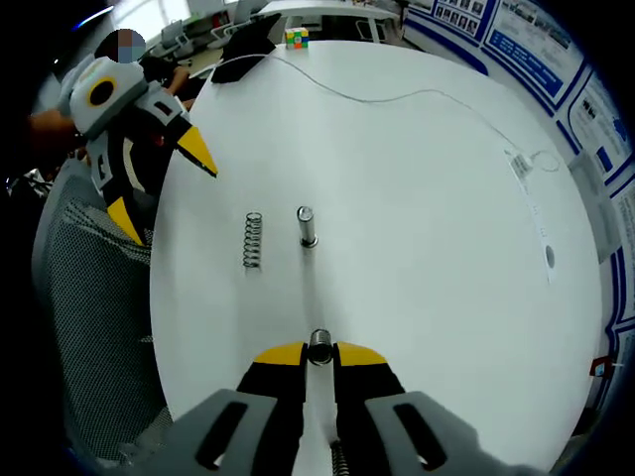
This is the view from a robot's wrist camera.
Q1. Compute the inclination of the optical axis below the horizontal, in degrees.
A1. 70°

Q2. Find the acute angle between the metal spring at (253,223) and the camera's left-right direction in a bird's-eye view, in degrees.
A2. 87°

